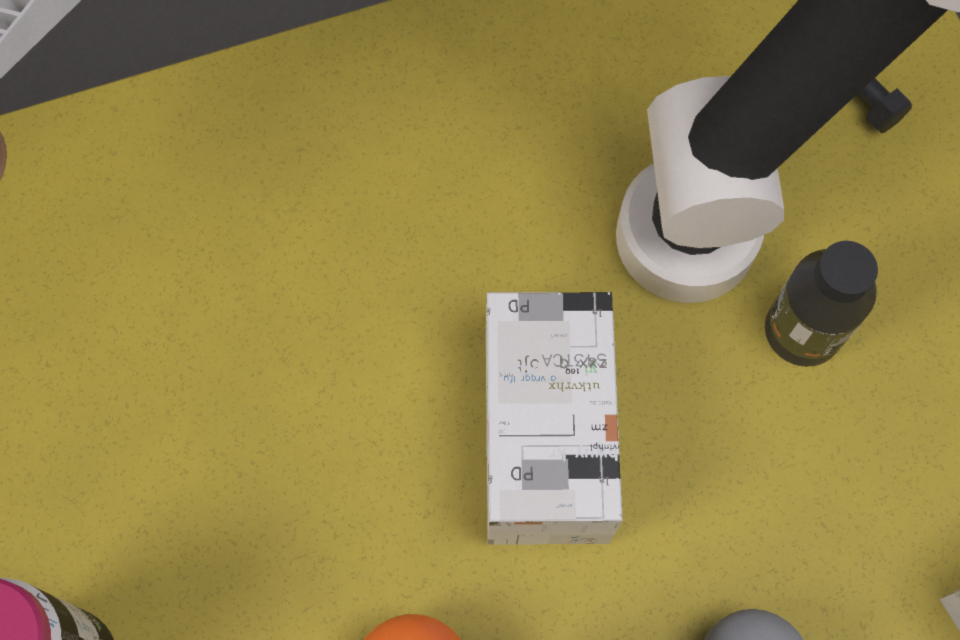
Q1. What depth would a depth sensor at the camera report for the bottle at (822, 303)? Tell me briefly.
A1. Depth: 27.2 in.

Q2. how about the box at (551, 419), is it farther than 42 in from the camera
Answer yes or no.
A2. No.

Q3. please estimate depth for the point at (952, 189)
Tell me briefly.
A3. It's 31.6 in away.

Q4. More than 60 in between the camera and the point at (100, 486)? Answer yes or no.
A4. No.

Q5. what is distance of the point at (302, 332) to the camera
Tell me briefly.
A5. Its depth is about 30.2 in.

